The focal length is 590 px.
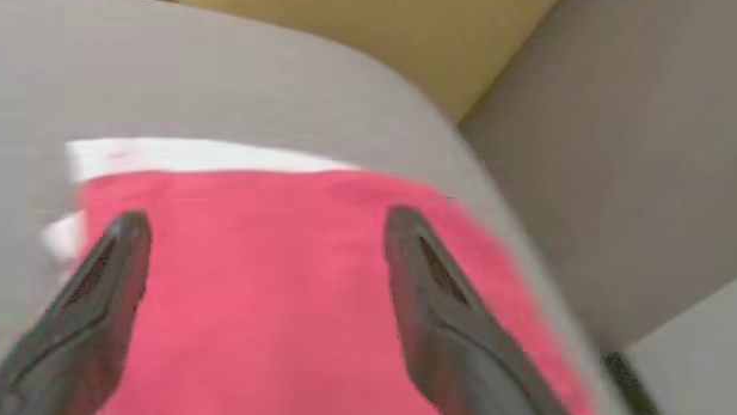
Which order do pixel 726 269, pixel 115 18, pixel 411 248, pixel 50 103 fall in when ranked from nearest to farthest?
pixel 411 248, pixel 50 103, pixel 115 18, pixel 726 269

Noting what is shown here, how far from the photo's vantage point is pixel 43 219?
18.2 cm

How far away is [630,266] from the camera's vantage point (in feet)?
1.906

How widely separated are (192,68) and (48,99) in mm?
82

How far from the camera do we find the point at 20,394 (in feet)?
0.214

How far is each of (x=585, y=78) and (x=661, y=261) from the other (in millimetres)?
187

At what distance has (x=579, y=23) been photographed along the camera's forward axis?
53.4cm

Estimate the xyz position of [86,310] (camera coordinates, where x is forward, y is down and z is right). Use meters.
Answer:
(0.079, 0.015, -0.040)

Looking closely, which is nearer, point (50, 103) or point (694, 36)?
point (50, 103)

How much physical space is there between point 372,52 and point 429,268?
1.397ft

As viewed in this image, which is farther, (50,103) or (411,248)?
(50,103)

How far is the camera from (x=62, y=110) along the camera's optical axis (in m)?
0.218

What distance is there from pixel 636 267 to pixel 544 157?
0.427 feet

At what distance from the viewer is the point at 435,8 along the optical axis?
485 mm

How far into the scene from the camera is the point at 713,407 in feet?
2.347

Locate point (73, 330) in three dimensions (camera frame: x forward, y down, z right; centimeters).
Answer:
(7.6, 1.7, -4.0)

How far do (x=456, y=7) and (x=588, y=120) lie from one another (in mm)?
147

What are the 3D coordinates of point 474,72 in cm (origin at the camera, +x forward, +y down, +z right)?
(57.8, -12.8, 9.8)

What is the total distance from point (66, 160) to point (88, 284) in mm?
140

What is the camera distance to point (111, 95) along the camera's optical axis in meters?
0.239

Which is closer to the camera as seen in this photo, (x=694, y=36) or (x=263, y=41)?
(x=263, y=41)

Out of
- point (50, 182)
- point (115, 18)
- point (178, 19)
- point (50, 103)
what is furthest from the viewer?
point (178, 19)

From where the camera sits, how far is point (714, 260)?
0.633 meters
